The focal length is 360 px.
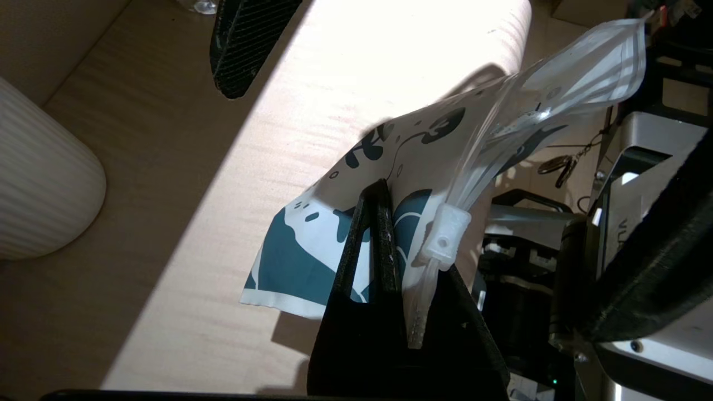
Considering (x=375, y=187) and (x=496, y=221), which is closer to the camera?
(x=375, y=187)

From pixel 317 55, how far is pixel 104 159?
7.38 inches

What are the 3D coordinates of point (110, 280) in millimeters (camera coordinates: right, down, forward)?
(-163, 48, 236)

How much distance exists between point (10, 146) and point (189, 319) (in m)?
0.132

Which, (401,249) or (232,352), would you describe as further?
(232,352)

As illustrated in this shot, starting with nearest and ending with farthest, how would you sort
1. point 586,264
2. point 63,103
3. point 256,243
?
point 256,243
point 63,103
point 586,264

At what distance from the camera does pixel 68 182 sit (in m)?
0.217

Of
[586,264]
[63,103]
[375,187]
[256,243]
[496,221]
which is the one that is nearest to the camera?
[375,187]

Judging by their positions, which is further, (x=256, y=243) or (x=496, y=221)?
(x=496, y=221)

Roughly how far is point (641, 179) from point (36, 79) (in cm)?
54.7

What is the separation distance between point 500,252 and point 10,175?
889 mm

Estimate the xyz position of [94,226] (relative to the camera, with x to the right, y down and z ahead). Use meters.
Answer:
(-0.182, 0.013, 0.248)

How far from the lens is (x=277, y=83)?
11.81 inches

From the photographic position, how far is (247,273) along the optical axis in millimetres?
244

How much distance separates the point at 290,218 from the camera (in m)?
0.136

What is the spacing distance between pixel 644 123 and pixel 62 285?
0.583 m

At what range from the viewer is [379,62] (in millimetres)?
315

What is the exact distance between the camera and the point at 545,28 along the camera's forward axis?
4.438 feet

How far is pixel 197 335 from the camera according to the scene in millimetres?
228

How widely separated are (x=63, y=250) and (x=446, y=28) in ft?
1.171

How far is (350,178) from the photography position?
0.140 metres

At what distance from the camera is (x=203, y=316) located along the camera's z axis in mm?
233

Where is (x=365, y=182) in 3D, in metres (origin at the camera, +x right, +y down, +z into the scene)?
(0.003, -0.009, 0.135)
